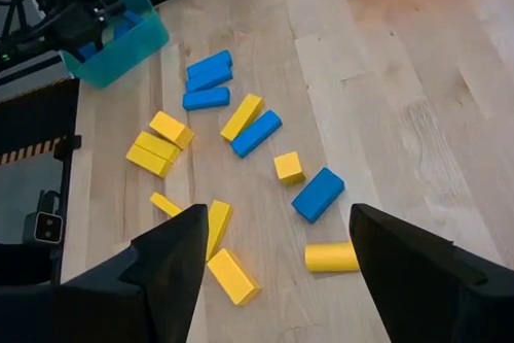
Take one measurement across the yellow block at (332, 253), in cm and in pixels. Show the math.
Physical span: about 3.1 cm
Endpoints: (332, 243), (332, 272)
Span in pixels = 272 - 243 = 29 px
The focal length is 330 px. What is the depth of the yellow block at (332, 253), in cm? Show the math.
Distance = focal length * physical span / span in pixels = 330 * 3.1 / 29 = 35.3 cm
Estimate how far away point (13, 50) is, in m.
0.75
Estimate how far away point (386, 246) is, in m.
0.08
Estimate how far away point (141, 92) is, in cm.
58.3
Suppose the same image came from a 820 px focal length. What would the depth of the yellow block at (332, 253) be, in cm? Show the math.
Distance = focal length * physical span / span in pixels = 820 * 3.1 / 29 = 87.7 cm
